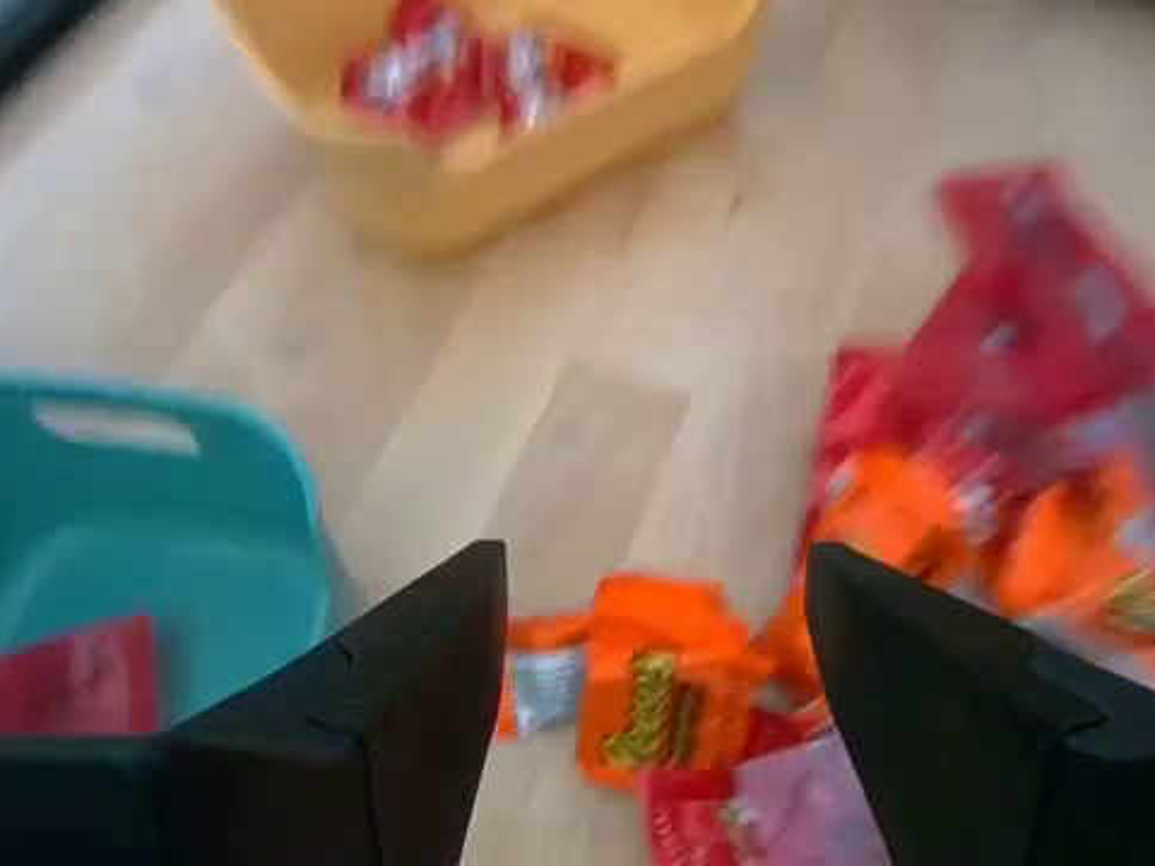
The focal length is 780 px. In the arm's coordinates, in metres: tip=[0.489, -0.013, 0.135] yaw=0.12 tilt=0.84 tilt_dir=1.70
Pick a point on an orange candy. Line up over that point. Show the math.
Orange candy: at (653, 698)
Spot straight below the gripper: (647, 706)
Offset right in the picture: about 0.001 m
Offset up in the picture: about 0.002 m
Picture right, in the arm's axes = (cos(yaw), sin(yaw)) = (cos(0.12), sin(0.12)) = (0.993, 0.120)
Picture up, in the arm's axes = (-sin(yaw), cos(yaw)) = (-0.120, 0.993)
Move = offset right * picture right + offset up * picture up = 0.001 * (0.993, 0.120) + 0.002 * (-0.120, 0.993) = (0.001, 0.002) m
New position = tip + move = (0.489, -0.013) + (0.001, 0.002) = (0.490, -0.011) m
Distance to move = sqrt(0.001^2 + 0.002^2) = 0.002 m
Lined up already (within 0.02 m)? 0.002 < 0.02, so yes
